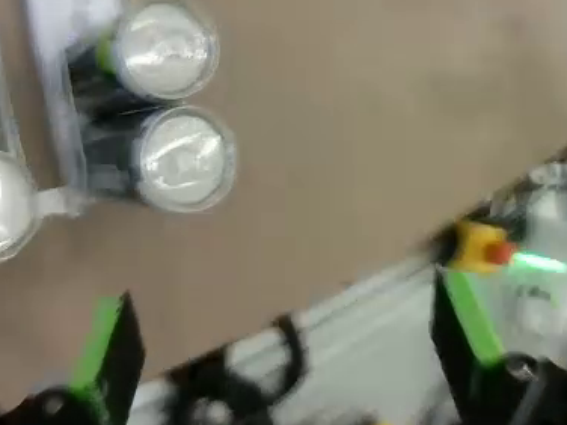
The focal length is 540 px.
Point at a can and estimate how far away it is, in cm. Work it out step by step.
Location: (162, 157)
Edges: (159, 109), (159, 207)
Size in pixels = 207 - 109 = 98 px
True size ≈ 4.9 cm
Depth = focal length * true size / size in pixels = 540 * 4.9 / 98 = 27.0 cm
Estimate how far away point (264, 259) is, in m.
0.470
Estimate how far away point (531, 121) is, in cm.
73.1
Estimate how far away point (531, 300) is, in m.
0.900
